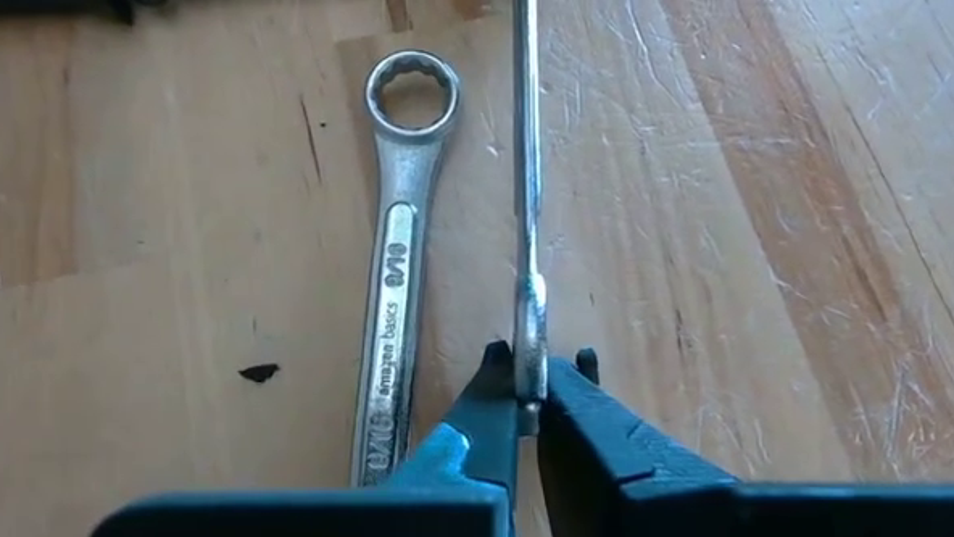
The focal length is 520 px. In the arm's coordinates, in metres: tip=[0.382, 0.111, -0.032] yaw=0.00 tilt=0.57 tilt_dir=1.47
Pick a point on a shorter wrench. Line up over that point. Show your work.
Shorter wrench: pixel (395, 273)
Going straight down, the gripper lands at: (528, 377)
Gap right in the picture: about -0.028 m
Gap up in the picture: about 0.022 m
Picture right, in the arm's axes = (cos(yaw), sin(yaw)) = (cos(0.00), sin(0.00)) = (1.000, 0.000)
Picture up, in the arm's axes = (-sin(yaw), cos(yaw)) = (0.000, 1.000)
Move = gap right * picture right + gap up * picture up = -0.028 * (1.000, 0.000) + 0.022 * (0.000, 1.000) = (-0.028, 0.022) m
Goal = tip + move = (0.382, 0.111) + (-0.028, 0.022) = (0.354, 0.133) m
Length of the move = sqrt((-0.028)^2 + 0.022^2) = 0.036 m
Lined up already (within 0.02 m)? 0.036 >= 0.02, so no
